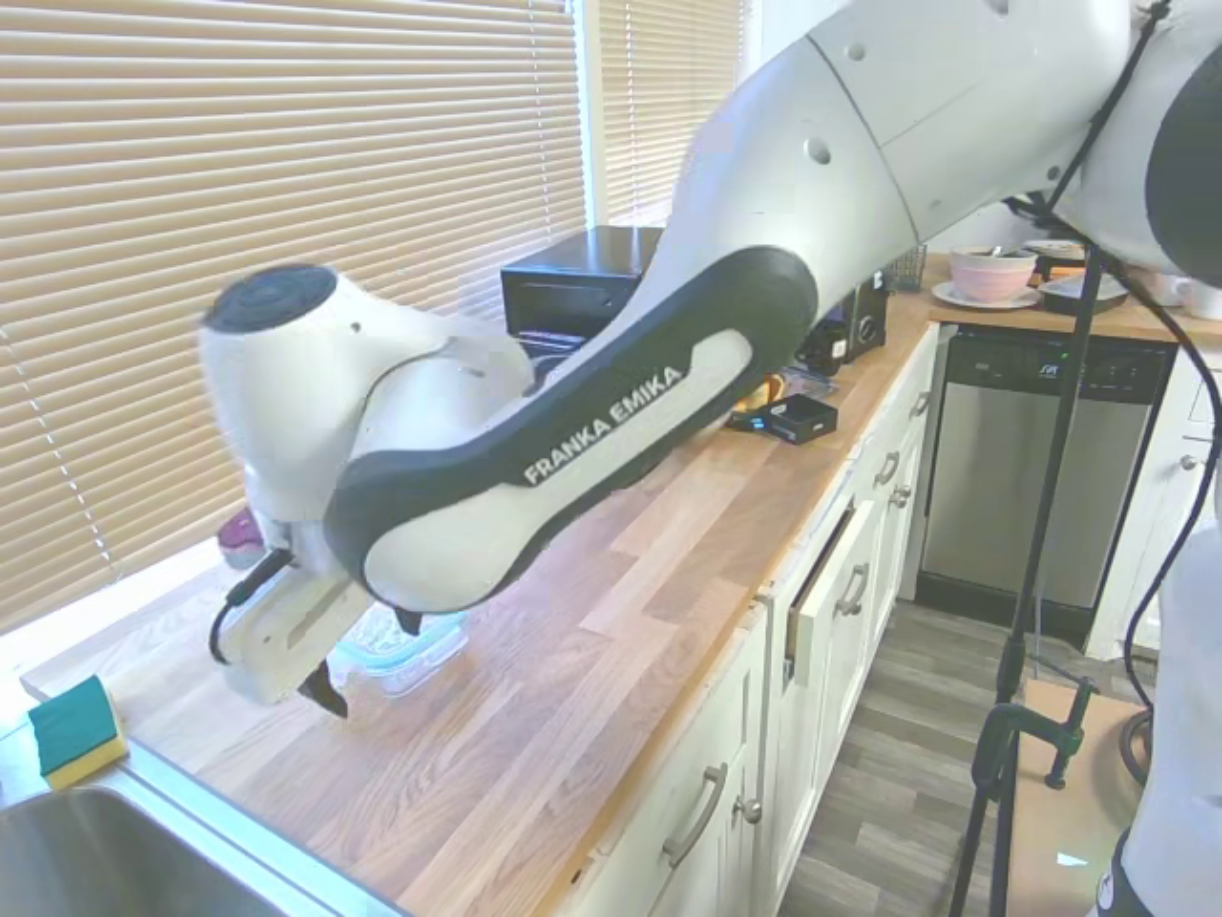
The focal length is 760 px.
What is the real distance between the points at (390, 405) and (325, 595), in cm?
18.2
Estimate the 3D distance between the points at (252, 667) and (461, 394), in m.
0.223
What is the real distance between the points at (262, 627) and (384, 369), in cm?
17.7
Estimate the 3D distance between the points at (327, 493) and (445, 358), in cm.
11.0
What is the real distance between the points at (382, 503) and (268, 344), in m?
0.106
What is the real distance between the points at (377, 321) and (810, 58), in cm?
24.2
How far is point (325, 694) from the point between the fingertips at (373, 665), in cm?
7.3
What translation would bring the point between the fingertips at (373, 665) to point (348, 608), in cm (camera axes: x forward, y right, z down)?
-9.8, 1.3, -6.7
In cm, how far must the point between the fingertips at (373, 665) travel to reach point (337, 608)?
13.0
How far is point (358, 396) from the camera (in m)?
0.413
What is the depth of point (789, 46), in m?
0.331
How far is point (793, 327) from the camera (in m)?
0.319
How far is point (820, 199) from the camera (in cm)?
31.2
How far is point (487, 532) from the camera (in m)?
0.346
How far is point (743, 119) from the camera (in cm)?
32.5
